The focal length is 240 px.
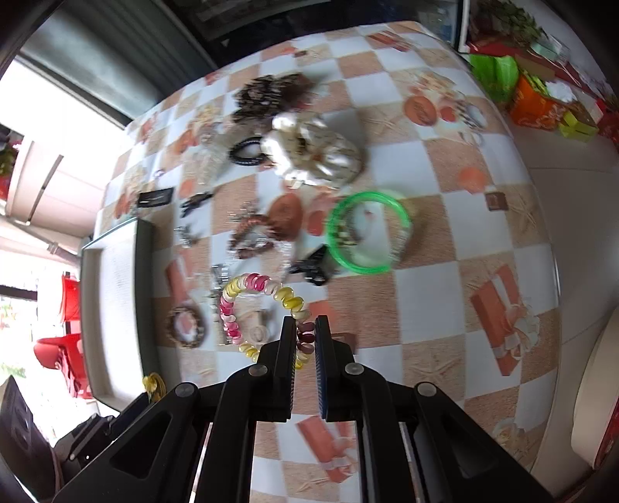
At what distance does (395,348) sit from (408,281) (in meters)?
0.061

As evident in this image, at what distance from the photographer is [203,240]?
0.266 m

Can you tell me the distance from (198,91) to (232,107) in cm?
14.6

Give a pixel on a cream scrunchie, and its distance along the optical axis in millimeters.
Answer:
(317, 151), 216 millimeters

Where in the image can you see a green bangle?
[368,232]

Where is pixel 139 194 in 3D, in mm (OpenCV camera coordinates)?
(-270, -114, 312)

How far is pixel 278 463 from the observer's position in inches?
7.71

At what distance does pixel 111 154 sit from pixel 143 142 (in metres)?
0.169

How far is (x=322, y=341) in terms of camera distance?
90 mm

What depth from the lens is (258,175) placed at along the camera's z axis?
0.259 m

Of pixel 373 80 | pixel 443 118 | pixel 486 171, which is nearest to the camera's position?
pixel 486 171

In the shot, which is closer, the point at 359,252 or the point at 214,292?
the point at 359,252

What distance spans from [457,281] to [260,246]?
18.7 centimetres

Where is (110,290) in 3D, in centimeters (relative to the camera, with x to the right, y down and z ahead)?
(-33.1, 4.5, 30.7)

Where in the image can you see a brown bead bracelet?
(186, 327)

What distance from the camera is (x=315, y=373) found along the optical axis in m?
0.205

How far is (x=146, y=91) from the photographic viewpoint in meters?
0.360

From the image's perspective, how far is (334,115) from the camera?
245 mm

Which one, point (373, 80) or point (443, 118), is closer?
point (443, 118)

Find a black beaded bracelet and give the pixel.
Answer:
[248, 151]

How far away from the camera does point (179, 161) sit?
310 mm
